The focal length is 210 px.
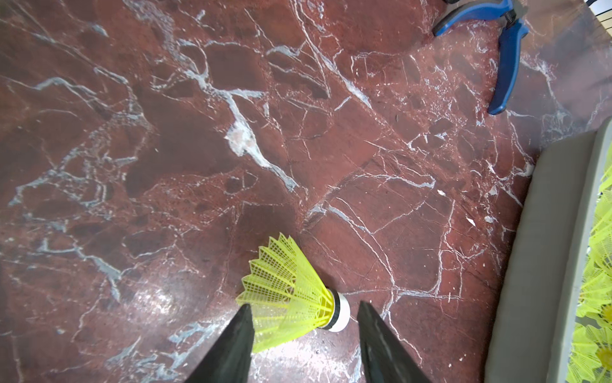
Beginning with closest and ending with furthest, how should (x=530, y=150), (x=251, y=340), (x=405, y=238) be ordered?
(x=251, y=340)
(x=405, y=238)
(x=530, y=150)

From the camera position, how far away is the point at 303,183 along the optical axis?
0.178 metres

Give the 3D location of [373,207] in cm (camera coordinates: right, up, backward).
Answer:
(6.3, -1.4, -19.7)

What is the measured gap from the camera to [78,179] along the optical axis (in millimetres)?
133

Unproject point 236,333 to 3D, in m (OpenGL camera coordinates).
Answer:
(-0.024, -0.047, -0.075)

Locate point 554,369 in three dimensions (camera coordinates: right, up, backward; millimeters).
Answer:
(193, -130, -166)

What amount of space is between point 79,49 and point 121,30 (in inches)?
1.10

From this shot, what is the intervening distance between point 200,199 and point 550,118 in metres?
0.442

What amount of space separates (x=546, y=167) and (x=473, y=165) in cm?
9.3

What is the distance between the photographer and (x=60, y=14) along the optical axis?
13.6 centimetres

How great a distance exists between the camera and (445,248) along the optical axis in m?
0.219

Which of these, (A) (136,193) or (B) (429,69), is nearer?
(A) (136,193)

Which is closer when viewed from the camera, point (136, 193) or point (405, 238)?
point (136, 193)

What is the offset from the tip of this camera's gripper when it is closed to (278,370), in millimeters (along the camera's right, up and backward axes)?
(-20, -77, -67)

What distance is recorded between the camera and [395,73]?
8.44 inches

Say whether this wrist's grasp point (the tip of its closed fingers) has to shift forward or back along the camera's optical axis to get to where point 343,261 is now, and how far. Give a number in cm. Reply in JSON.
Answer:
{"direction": "forward", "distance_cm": 8.9}

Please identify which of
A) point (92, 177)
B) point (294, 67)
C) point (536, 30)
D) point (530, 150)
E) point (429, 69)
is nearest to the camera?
point (92, 177)

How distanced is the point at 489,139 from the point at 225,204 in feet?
0.976

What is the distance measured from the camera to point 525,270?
0.217 metres

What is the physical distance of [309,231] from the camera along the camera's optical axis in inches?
6.97

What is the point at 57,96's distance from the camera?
0.133 meters

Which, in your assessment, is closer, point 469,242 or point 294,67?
point 294,67

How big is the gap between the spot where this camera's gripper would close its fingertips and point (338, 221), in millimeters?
98

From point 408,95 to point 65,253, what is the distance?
29.4 centimetres

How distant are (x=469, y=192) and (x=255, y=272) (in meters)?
0.237

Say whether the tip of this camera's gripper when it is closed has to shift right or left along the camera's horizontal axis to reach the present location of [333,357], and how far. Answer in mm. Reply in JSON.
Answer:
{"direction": "right", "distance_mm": 23}

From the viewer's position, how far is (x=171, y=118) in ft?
0.497
